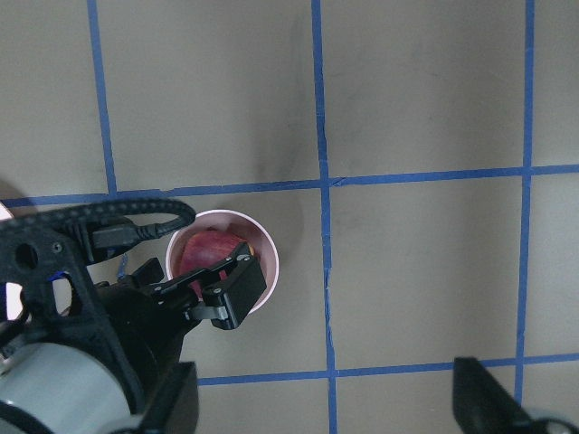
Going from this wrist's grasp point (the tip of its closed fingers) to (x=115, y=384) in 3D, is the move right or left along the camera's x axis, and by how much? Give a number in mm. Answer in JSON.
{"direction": "left", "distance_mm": 98}

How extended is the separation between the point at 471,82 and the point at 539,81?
78mm

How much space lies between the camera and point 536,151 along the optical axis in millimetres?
483

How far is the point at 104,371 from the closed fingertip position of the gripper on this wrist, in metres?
0.113

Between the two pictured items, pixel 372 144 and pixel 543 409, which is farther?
pixel 543 409

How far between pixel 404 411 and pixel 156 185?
0.412 meters

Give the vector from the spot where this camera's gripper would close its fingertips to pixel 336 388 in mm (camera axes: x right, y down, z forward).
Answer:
(45, 153, 361)

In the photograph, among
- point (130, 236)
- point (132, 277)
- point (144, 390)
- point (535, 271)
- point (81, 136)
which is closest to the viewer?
point (144, 390)

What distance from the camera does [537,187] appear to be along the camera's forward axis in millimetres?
489

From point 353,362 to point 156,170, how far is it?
1.076ft

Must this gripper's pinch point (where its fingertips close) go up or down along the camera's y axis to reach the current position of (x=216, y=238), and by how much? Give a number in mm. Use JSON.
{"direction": "up", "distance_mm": 36}

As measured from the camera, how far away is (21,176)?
0.476 m

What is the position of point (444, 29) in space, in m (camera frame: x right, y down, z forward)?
(0.170, -0.209, 0.462)

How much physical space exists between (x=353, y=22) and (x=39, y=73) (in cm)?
35.0

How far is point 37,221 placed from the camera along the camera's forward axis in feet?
0.729

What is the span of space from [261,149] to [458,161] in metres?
0.226

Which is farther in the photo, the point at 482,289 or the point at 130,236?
the point at 482,289

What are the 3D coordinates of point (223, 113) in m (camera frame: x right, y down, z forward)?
(-0.076, -0.118, 0.471)

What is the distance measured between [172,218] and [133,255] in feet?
0.214

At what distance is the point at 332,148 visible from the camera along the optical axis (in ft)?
1.571

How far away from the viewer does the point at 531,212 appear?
49.3cm

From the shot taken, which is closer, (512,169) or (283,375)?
(512,169)

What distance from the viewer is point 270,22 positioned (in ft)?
1.501

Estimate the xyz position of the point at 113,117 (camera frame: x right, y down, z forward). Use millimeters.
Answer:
(-198, -112, 469)

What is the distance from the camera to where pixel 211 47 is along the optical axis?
460mm

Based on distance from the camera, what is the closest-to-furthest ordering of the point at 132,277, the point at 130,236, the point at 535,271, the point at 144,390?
the point at 144,390 < the point at 130,236 < the point at 132,277 < the point at 535,271

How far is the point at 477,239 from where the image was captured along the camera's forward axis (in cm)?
49.6
